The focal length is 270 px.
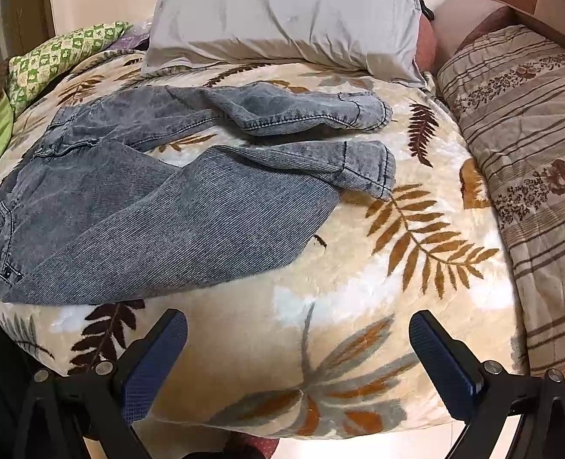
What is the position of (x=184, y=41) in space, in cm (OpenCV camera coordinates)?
(-21.3, -39.9, 43.1)

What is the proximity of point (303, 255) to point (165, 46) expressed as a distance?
1.777 feet

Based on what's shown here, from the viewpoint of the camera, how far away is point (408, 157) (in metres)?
0.326

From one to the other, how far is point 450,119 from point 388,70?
17.5 cm

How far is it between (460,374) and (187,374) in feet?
0.584

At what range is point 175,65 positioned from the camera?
18.27 inches

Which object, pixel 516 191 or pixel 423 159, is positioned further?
pixel 423 159

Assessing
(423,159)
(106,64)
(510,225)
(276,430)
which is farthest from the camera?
(106,64)

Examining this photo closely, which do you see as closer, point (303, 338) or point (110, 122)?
point (303, 338)

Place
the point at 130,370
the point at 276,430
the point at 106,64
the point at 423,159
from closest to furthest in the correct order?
the point at 130,370
the point at 276,430
the point at 423,159
the point at 106,64

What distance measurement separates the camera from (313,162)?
0.219 metres

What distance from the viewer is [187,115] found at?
338 mm

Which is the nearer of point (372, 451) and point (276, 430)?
point (276, 430)

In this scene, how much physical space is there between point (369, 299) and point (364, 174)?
11.2 cm

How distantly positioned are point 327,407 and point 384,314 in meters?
0.088

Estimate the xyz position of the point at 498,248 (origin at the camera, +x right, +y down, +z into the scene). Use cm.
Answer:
(25.4, 2.1, 23.6)

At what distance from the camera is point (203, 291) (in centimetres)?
20.2

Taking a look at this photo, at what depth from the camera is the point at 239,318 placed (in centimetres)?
19.2

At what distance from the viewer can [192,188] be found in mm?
193

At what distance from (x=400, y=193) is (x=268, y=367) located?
229 millimetres

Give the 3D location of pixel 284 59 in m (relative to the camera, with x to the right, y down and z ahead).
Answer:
(0.000, -0.365, 0.486)

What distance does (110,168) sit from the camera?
243 mm

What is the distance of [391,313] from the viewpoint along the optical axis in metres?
0.197
